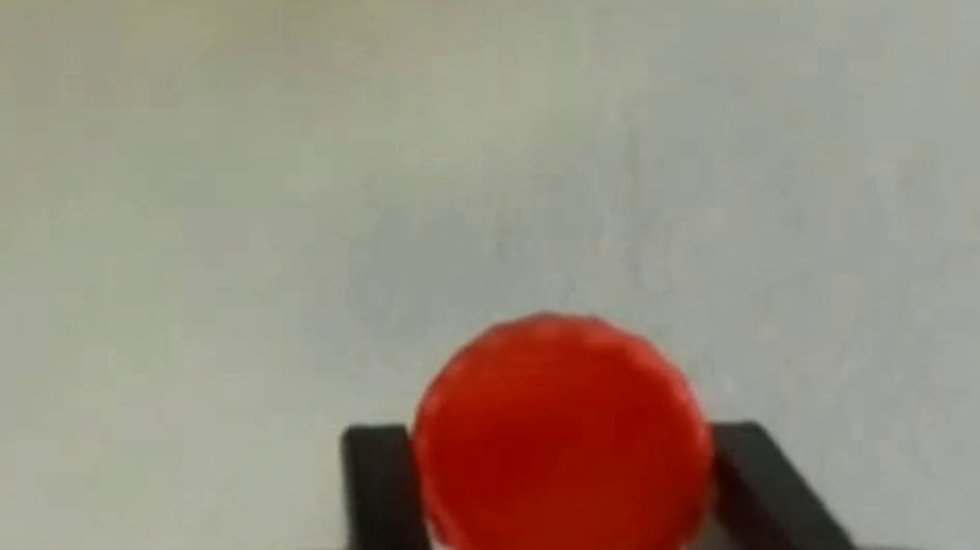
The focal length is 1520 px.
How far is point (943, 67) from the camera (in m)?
0.28
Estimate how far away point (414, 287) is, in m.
0.29
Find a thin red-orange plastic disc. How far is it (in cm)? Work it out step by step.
Position in the image: (563, 451)
Endpoints: (416, 459), (711, 459)
Apparent span = 711 − 416 = 295 px
True span ≈ 3.0 cm
Depth = focal length × true span / apparent span = 1520 × 3.0 / 295 = 15.5 cm
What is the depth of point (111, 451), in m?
0.30
